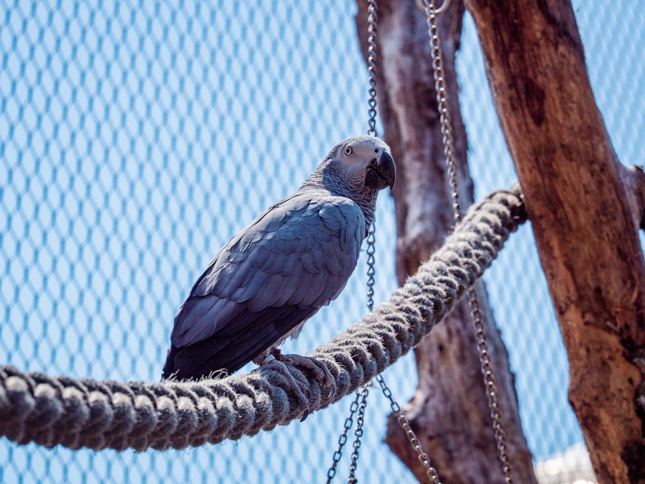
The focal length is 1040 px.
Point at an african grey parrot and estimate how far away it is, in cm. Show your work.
Pixel: (280, 265)
Opposite edges: (176, 377), (389, 149)
Apparent size = √((389 - 176)² + (377 - 149)²) = 312 px
Real size ≈ 30.0 cm
Depth = focal length · real size / apparent size = 1040 · 30.0 / 312 = 100.0 cm
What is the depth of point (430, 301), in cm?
105.0
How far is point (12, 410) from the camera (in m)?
0.670
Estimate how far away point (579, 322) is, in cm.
112.3
